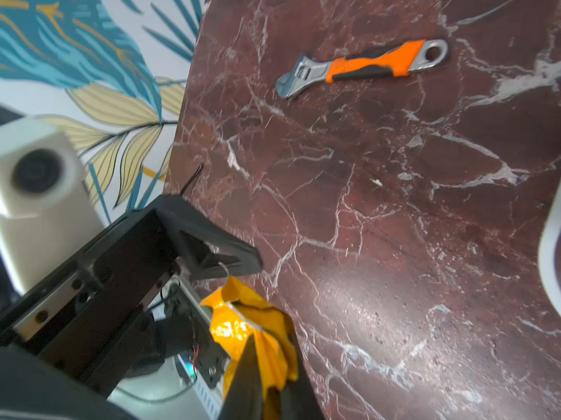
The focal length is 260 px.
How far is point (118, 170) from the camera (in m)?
0.601
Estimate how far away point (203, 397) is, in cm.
44.9
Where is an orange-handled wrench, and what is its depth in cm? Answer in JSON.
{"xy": [413, 57], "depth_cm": 24.3}
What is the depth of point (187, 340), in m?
0.446
